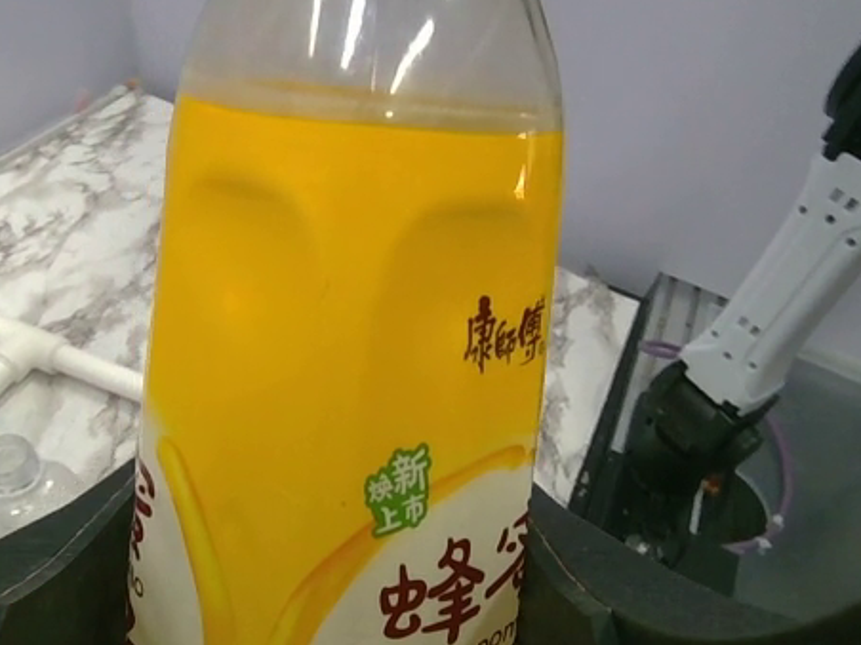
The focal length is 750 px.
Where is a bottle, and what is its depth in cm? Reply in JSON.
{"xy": [362, 208], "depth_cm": 7.6}
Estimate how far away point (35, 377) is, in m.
0.65
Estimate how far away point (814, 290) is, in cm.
48.2
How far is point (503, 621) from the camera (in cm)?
9.5
